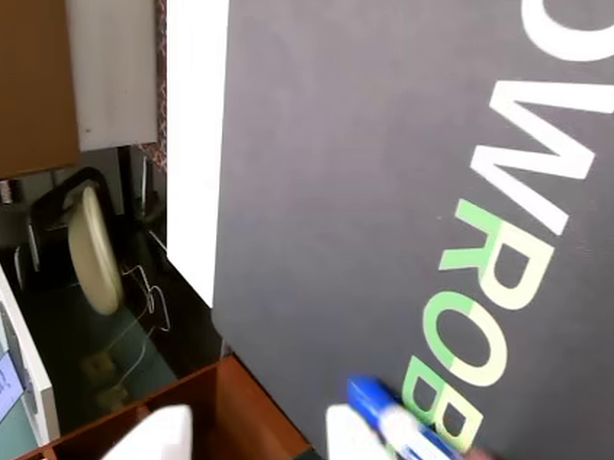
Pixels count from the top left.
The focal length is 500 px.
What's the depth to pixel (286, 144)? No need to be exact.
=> 28 centimeters
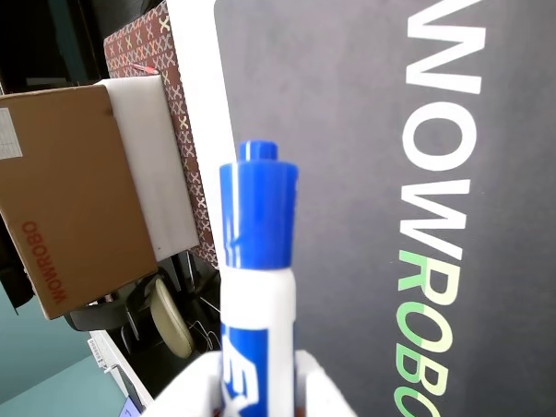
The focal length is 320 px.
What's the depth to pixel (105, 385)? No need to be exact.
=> 248 centimeters
